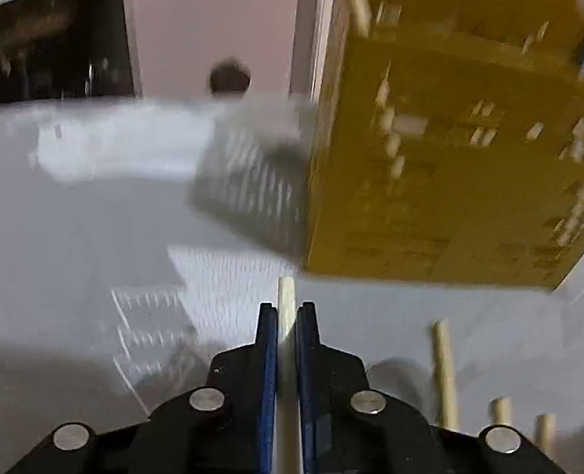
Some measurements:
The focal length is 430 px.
Input: What's the camera depth reading for the spot at pixel (336, 283)?
Options: 213 millimetres | 348 millimetres | 567 millimetres | 925 millimetres
Output: 213 millimetres
Input: Could you tell me how far apart the spot at pixel (155, 61) and the spot at pixel (165, 93) really are?
Options: 23 millimetres | 11 millimetres | 102 millimetres | 48 millimetres
Output: 102 millimetres
Input: The spot at pixel (455, 5) is further than the spot at pixel (503, 63) by how much?
Options: 53 millimetres | 11 millimetres | 5 millimetres | 24 millimetres
Output: 53 millimetres
Input: Work out how far the spot at pixel (455, 5) is from the spot at pixel (418, 10). No need to be exact.
Output: 19 millimetres.
Input: Looking at this photo, what's the depth of the spot at pixel (207, 174)?
Options: 484 millimetres | 249 millimetres
Output: 249 millimetres
Input: I'd like to know the distance between the spot at pixel (336, 283) and the spot at pixel (207, 174).
Options: 37 millimetres | 163 millimetres | 99 millimetres | 61 millimetres
Output: 99 millimetres
